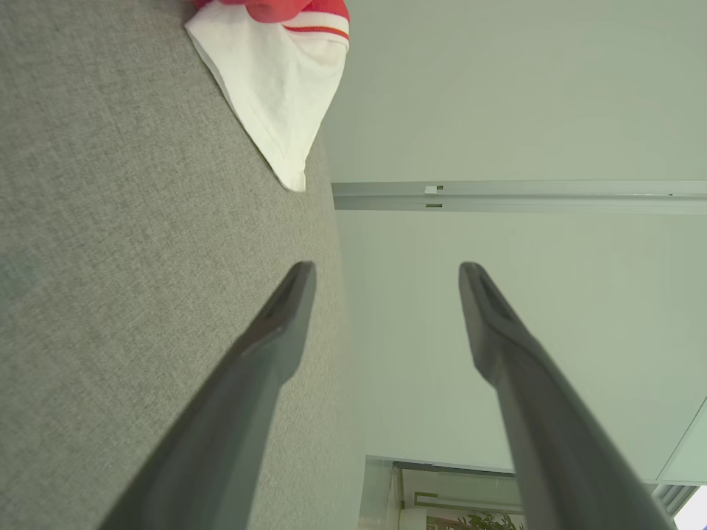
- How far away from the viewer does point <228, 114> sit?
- Somewhere near 19.8 centimetres.
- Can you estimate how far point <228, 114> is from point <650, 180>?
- It comes to 70.8 centimetres.
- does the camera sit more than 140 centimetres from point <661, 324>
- No.
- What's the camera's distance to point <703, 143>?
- About 52.8 centimetres from the camera.
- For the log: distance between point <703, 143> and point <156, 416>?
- ~79.9 centimetres
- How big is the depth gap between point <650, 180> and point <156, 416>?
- Estimated 42.4 centimetres.
